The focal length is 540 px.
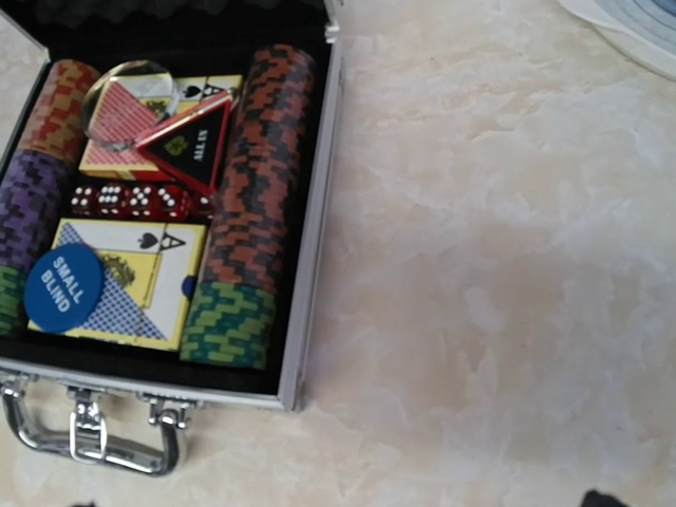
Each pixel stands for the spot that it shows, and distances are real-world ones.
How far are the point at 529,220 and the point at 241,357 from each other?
0.161 m

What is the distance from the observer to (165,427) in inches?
9.06

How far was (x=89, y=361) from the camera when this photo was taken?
24.0cm

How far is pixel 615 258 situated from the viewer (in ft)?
0.840

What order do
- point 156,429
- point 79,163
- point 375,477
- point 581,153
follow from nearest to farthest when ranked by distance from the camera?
point 375,477
point 156,429
point 581,153
point 79,163

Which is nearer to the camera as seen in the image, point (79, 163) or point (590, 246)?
point (590, 246)

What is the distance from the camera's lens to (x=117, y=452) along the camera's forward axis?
9.63 inches

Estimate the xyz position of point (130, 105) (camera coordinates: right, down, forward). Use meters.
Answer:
(-0.120, -0.088, 0.303)

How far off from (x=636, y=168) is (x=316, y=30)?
19.5cm

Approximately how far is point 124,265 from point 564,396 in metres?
0.225

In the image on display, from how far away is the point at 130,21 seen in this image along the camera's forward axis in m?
0.312

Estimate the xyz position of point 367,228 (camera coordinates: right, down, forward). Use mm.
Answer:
(18, -13, 282)

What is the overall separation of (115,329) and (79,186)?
0.321 feet

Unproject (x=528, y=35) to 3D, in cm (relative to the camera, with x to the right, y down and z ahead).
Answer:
(12.5, -13.9, 31.9)

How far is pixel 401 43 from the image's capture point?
1.079ft

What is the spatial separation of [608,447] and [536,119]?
0.592 feet

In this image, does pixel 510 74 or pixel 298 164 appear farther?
pixel 510 74

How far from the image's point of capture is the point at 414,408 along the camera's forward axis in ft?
0.799

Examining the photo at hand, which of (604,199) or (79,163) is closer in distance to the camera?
(604,199)

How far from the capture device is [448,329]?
10.06 inches

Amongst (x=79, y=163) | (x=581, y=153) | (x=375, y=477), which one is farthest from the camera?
(x=79, y=163)

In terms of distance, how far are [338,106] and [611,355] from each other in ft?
0.651

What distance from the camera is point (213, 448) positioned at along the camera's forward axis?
0.249 metres
